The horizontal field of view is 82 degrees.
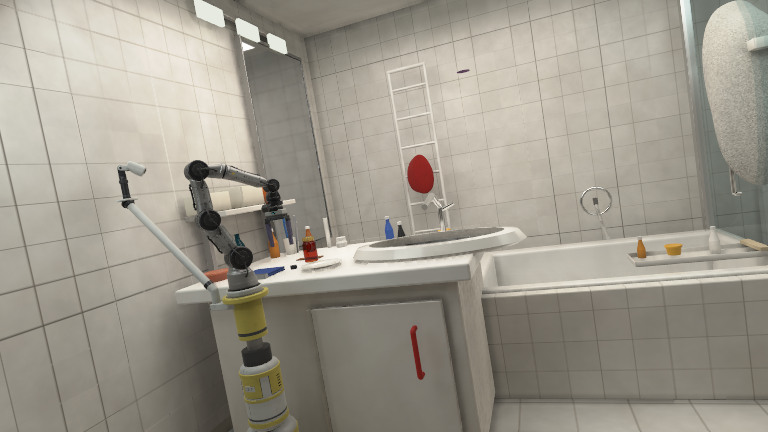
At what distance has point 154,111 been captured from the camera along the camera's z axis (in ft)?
7.393

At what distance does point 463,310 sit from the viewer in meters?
1.787

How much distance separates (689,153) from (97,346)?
374.2 centimetres

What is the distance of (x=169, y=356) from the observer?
7.020 ft

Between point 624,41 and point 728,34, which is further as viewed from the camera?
point 624,41

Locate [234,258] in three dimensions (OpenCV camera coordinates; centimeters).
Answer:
(-56.5, 16.1, 166.7)

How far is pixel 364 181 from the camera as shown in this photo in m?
3.950

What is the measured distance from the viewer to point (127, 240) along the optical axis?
2008mm

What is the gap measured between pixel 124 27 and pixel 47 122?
0.686 meters

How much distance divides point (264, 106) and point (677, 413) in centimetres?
294.3

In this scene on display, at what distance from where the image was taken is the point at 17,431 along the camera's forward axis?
1510 mm

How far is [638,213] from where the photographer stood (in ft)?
10.803

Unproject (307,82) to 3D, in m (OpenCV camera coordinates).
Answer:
(-0.679, -1.185, 3.915)

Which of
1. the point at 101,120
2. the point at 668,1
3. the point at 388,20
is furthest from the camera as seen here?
the point at 388,20

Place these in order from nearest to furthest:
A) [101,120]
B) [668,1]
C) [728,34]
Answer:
[101,120] < [728,34] < [668,1]

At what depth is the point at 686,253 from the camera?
7.802 feet

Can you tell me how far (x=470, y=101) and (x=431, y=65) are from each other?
0.445 meters

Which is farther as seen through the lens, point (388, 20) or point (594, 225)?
point (388, 20)

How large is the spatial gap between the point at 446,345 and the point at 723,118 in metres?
1.859

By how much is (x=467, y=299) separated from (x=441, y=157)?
1.996 m

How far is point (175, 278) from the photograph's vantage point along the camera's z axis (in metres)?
2.238

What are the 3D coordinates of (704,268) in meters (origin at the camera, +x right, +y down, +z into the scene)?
(2.138, 0.350, 2.942)

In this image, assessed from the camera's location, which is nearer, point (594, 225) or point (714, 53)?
point (714, 53)
